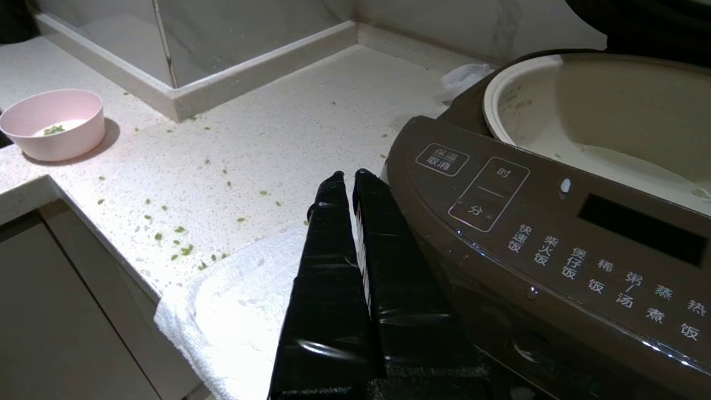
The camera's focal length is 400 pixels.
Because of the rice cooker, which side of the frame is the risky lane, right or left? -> Right.
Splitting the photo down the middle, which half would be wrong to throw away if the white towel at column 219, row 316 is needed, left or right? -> Left.
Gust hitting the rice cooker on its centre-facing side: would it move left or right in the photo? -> Right.
